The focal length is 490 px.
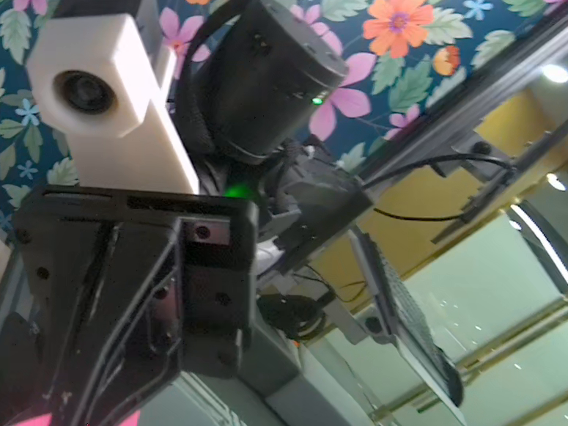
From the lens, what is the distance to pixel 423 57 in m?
0.784

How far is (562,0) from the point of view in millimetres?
805

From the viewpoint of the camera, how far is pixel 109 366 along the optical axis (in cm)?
15.2

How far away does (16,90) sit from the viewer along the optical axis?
2.082 feet

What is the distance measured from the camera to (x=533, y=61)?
798 millimetres

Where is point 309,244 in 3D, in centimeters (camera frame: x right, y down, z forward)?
(1.9, 3.0, 55.3)

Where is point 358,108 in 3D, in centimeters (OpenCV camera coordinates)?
(9.6, -14.3, 78.9)

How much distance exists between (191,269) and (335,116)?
2.007 feet

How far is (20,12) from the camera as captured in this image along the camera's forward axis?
597 mm

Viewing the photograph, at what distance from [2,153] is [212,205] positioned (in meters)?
0.611

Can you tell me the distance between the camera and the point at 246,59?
235 millimetres

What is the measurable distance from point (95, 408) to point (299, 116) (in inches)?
6.38

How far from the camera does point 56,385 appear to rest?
0.139 metres

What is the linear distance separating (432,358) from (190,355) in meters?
0.758

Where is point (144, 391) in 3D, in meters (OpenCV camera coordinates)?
(-0.051, 0.063, 0.181)

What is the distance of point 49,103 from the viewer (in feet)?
0.451

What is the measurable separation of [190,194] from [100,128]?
2.39 inches
